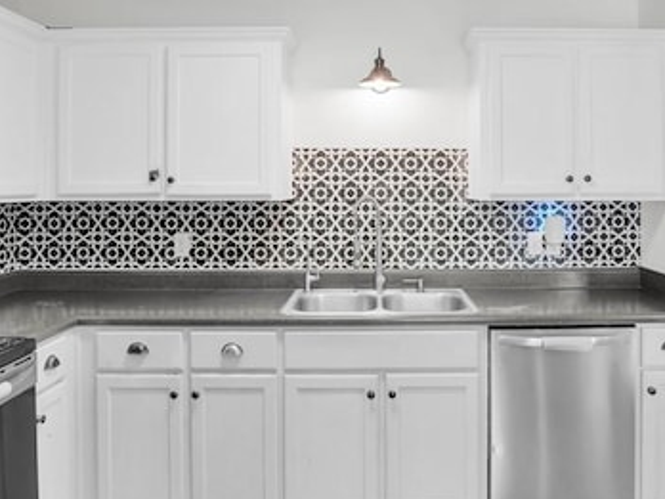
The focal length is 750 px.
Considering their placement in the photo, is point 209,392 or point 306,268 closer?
point 209,392

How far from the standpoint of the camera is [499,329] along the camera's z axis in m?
2.90

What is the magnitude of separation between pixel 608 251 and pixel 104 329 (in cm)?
232

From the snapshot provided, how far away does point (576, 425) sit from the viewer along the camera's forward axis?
291cm

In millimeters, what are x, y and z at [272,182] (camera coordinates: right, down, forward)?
(-259, -292, 3249)

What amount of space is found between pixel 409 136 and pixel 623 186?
1.02 m

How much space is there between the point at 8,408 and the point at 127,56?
5.31 feet

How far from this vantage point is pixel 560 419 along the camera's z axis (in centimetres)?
291

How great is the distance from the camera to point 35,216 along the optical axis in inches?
146

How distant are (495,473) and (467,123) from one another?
5.20 feet

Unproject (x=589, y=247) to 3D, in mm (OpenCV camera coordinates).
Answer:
(1248, -10, 3561)

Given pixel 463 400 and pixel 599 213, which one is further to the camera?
pixel 599 213

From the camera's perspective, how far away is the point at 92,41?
3.27 metres

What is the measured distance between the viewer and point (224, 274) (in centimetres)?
362

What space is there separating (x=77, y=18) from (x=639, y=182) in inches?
108

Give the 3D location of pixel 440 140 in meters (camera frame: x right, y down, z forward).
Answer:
(0.52, -0.53, 3.57)

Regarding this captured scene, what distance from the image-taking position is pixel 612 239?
3.56 meters

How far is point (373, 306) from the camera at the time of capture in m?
3.49

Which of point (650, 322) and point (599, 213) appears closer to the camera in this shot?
point (650, 322)

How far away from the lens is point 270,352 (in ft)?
9.61

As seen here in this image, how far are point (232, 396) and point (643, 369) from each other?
1610mm
